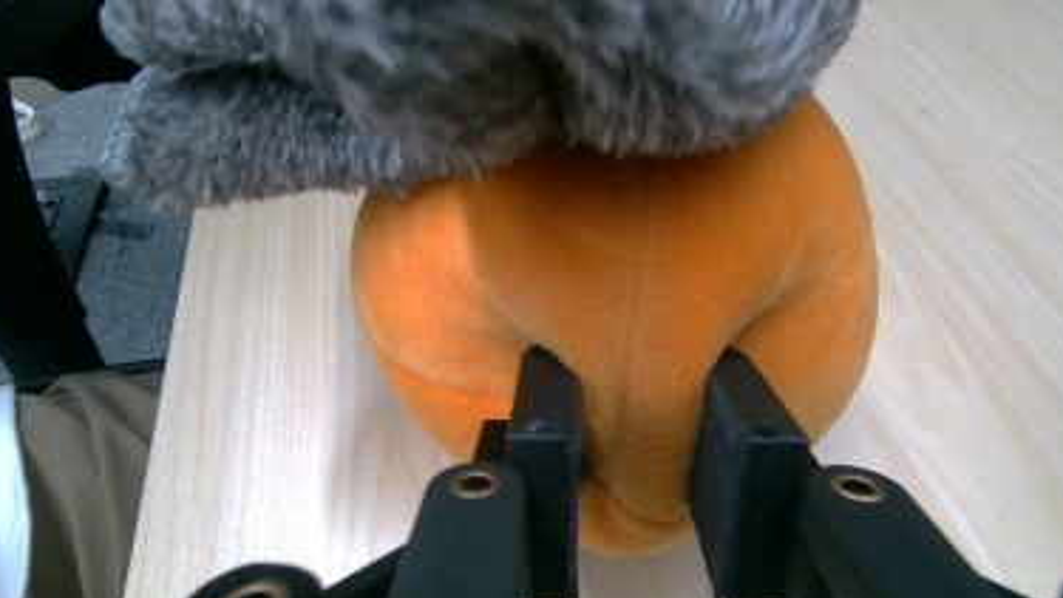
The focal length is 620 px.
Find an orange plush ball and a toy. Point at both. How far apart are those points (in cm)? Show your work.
Orange plush ball: at (633, 262), depth ≈ 8.1 cm
Toy: at (466, 103), depth ≈ 7.8 cm
Offset across the image ≈ 2.9 cm
Depth offset = 8.1 - 7.8 = 0.3 cm
Total distance = √(offset across the image² + depth offset²) = √(2.9² + 0.3²) = 2.9 cm
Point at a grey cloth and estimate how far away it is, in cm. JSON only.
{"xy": [443, 66], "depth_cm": 7.6}
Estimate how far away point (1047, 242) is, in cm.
25.7
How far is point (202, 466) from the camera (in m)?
0.180
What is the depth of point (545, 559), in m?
0.077
